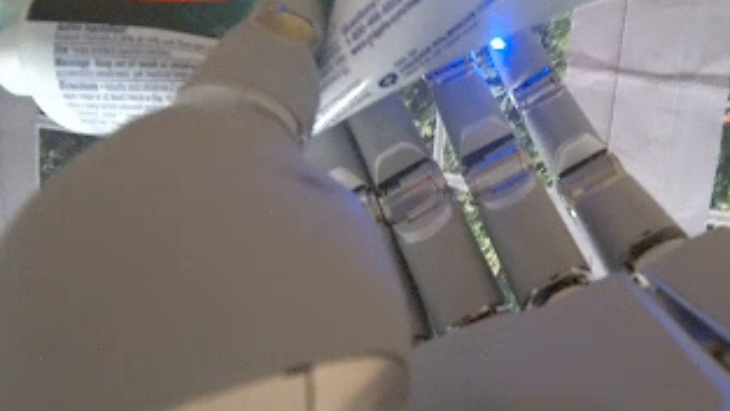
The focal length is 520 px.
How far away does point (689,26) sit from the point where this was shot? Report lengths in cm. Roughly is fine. about 42 cm
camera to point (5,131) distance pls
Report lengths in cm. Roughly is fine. about 66 cm
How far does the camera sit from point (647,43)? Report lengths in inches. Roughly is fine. about 17 in
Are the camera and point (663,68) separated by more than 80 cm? nope
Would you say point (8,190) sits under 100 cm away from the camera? yep
